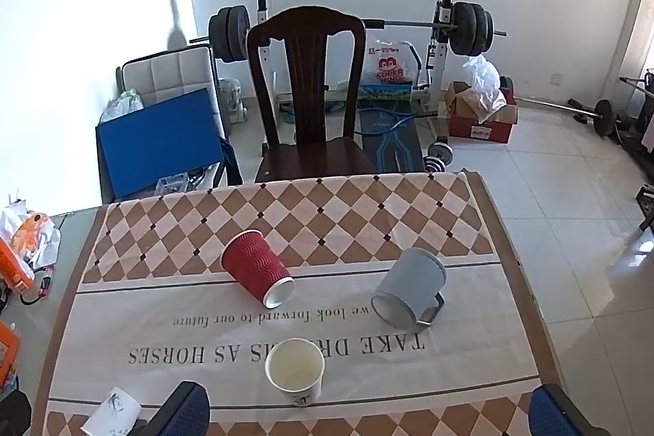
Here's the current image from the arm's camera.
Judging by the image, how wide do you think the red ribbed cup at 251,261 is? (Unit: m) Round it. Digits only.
0.07
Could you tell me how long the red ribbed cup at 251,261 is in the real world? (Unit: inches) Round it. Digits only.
5
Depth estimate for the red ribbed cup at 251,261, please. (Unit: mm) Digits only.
590
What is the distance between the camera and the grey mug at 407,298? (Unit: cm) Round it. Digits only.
55
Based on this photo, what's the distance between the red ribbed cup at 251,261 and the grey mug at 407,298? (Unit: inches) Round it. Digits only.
10
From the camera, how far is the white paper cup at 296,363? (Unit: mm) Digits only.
500
